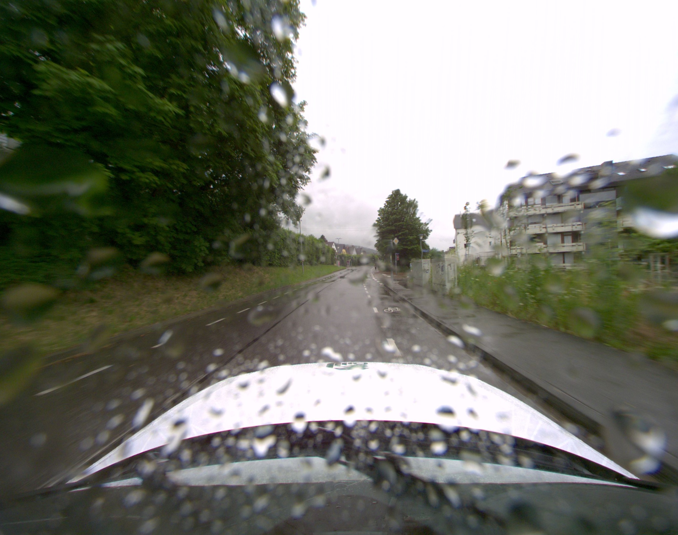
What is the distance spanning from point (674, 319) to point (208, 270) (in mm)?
16413

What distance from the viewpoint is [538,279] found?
249 inches

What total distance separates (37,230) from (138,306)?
2.95 meters

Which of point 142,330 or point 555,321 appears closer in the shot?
point 555,321

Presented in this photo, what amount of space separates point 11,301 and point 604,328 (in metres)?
12.3

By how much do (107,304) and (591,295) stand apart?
38.2 feet

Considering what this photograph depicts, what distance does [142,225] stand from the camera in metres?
10.0

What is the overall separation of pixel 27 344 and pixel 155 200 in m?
5.49

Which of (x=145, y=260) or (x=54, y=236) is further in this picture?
(x=145, y=260)

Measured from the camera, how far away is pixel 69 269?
22.2 ft

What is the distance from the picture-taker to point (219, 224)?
13383 mm

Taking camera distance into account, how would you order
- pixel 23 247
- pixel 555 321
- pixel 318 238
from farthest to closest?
1. pixel 318 238
2. pixel 23 247
3. pixel 555 321

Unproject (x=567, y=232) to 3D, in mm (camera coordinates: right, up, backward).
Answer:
(30806, 4551, -34906)

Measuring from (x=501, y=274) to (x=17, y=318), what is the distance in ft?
39.8

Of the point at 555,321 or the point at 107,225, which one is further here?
the point at 107,225

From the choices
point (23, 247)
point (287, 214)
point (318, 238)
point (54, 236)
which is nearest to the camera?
point (23, 247)

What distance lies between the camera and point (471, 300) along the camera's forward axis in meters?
8.93

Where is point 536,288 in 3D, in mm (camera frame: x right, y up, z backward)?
(4619, -524, -6085)

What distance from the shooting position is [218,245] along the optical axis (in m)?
12.7

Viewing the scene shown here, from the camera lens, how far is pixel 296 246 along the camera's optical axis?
3288 centimetres

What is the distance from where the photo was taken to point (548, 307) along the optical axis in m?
5.87

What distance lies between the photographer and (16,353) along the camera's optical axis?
4466mm

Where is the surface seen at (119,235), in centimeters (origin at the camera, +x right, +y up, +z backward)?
(-717, 96, -811)
